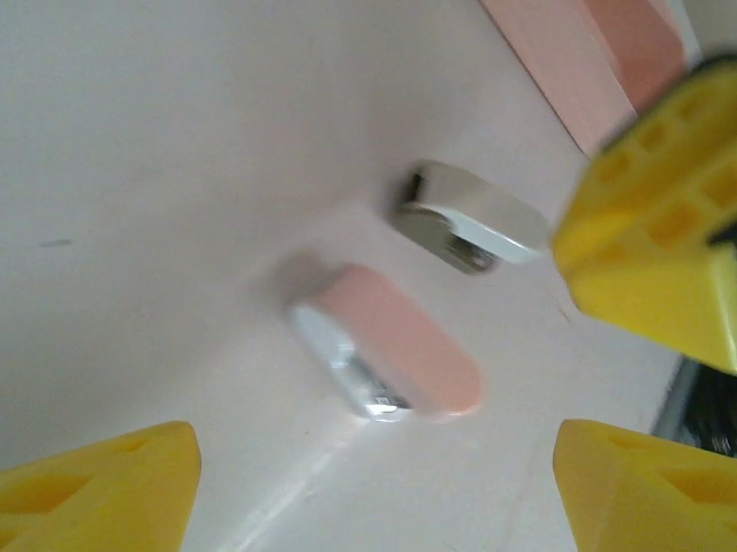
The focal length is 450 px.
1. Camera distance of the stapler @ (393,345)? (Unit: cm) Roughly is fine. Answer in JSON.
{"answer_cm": 15}
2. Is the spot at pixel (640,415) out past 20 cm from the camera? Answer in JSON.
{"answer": true}
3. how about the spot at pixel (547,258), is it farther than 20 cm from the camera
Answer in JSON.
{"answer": true}
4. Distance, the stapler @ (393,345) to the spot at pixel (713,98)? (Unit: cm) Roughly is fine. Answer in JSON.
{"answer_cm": 11}
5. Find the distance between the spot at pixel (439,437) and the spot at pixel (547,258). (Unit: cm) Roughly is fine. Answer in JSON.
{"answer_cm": 13}
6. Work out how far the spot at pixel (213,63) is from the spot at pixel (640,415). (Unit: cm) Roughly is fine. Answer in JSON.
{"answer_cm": 33}
